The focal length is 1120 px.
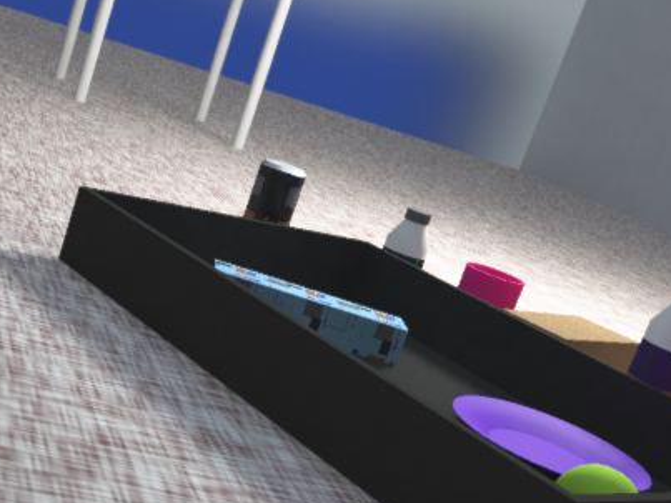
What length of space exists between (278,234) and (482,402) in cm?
32.6

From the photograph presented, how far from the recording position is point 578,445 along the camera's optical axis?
1018 mm

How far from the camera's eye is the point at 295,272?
4.168 ft

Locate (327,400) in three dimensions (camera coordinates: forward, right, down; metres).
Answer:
(0.791, -0.006, 0.105)

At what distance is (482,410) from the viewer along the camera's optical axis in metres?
1.008

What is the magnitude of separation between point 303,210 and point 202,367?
1.088m

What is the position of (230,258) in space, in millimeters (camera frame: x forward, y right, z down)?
(1201, -112, 8)

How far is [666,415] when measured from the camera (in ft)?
3.406

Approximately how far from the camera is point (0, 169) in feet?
4.608

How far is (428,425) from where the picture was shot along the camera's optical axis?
2.376 feet

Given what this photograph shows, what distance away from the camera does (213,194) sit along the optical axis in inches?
71.05

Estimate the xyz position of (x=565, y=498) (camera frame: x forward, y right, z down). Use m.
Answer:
(0.648, 0.130, 0.141)

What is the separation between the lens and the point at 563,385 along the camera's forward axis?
1116 millimetres

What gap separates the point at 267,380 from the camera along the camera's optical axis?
83.7 cm
